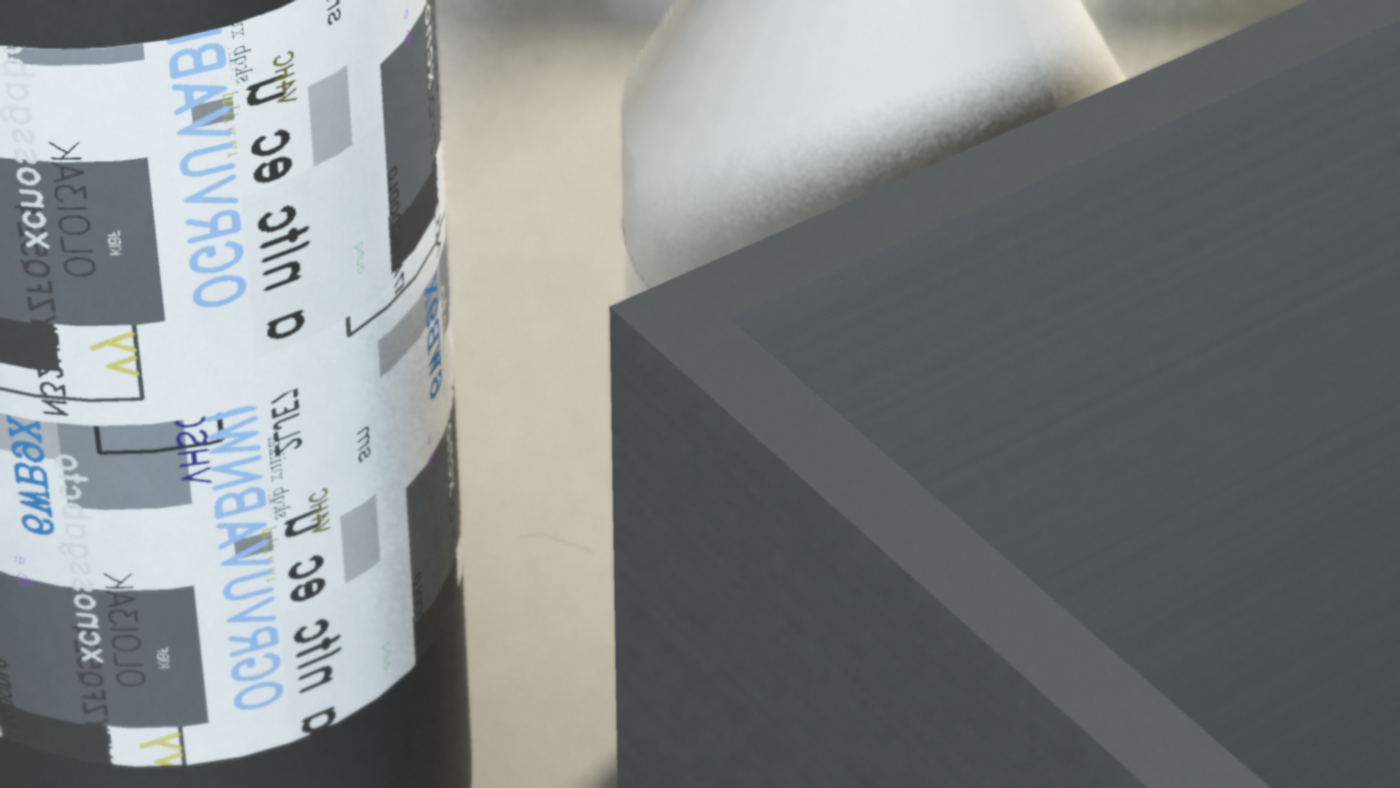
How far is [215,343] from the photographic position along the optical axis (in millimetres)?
463

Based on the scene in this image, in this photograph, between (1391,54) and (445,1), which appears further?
(445,1)

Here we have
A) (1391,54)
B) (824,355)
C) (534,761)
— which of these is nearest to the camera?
(824,355)

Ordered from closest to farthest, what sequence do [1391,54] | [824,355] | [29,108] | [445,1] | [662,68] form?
1. [824,355]
2. [1391,54]
3. [29,108]
4. [662,68]
5. [445,1]

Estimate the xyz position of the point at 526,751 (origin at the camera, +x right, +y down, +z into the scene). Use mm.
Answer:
(-25, 51, 562)

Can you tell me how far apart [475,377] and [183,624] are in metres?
0.144

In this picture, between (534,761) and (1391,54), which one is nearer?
(1391,54)

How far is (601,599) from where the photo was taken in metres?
0.586

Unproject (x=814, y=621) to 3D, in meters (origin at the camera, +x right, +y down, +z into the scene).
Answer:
(0.010, 0.020, 0.356)

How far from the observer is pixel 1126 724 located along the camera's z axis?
0.324 meters

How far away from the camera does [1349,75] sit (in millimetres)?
403

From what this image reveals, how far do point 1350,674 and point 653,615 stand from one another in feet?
0.382

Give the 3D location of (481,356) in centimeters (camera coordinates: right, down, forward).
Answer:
(-3.5, -0.6, 63.0)

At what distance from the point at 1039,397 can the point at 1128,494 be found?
24mm

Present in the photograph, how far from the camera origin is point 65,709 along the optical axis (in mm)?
499

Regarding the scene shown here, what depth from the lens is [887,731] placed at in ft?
1.157

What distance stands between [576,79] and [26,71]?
25.9 centimetres

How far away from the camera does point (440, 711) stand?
1.740ft

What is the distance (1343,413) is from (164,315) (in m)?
0.135

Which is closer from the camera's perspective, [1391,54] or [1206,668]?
[1391,54]

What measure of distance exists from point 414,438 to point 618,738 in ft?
0.338

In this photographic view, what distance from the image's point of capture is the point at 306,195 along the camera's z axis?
1.499 feet

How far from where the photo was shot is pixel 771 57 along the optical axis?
455 millimetres
